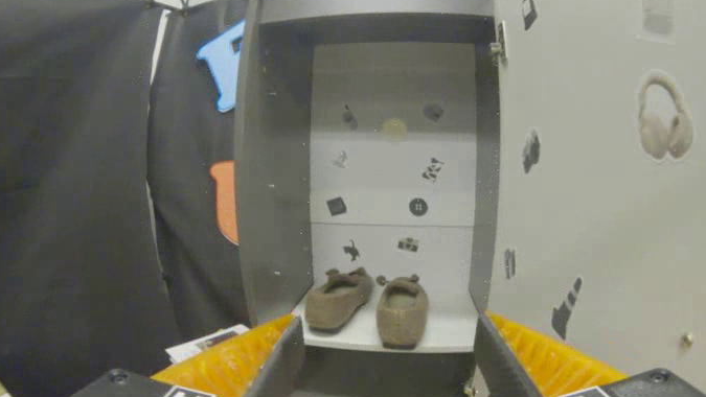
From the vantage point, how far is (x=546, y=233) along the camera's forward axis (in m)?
0.309

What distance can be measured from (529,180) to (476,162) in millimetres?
342

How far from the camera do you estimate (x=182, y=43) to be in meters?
1.252

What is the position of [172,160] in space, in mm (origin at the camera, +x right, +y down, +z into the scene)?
(-716, -170, 1213)

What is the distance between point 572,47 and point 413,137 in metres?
0.495

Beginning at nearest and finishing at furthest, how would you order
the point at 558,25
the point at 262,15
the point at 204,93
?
the point at 558,25 < the point at 262,15 < the point at 204,93

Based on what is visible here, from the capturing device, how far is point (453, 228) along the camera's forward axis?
28.08 inches

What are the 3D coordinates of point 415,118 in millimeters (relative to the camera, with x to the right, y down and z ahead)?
(134, -199, 715)

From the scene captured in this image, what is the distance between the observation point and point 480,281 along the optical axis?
23.81 inches

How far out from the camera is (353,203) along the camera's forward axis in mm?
752

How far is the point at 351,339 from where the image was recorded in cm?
52.9

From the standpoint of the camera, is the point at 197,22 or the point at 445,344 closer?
the point at 445,344

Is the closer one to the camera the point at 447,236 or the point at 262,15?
the point at 262,15

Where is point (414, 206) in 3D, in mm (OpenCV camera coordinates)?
(132, 19, 727)

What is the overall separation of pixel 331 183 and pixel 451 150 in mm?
275

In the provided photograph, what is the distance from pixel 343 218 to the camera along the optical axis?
75.7 cm

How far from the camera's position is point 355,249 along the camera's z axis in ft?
2.484

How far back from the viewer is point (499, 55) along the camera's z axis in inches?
17.04

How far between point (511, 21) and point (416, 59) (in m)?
0.362

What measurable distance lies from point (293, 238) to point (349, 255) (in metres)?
0.153

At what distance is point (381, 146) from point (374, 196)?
0.413ft

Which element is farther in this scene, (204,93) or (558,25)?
(204,93)

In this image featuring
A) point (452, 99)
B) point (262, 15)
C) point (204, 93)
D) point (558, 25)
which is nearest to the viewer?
point (558, 25)
